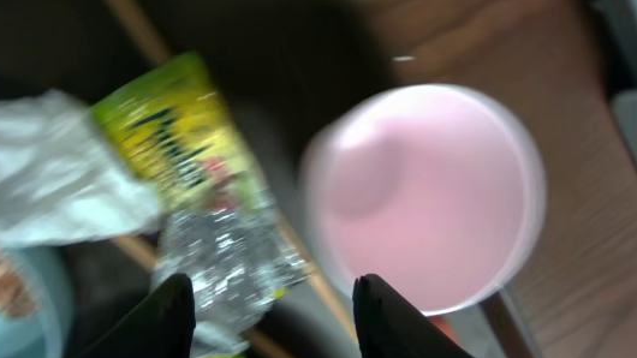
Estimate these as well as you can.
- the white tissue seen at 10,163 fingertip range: 13 cm
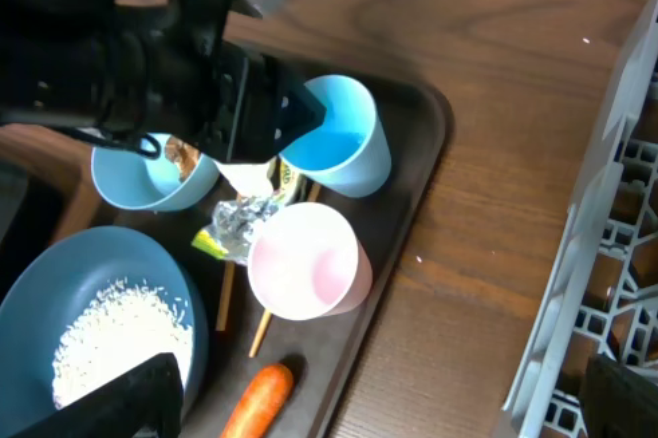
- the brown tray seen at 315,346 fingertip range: 27 cm
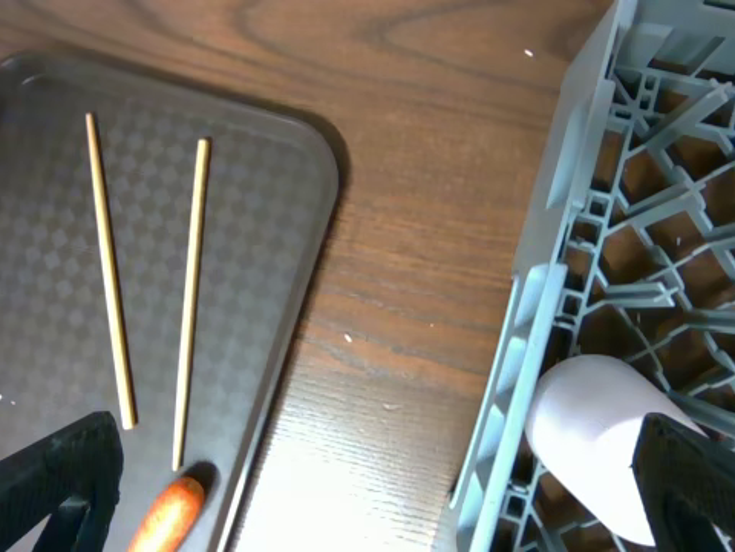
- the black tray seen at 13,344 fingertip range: 41 cm
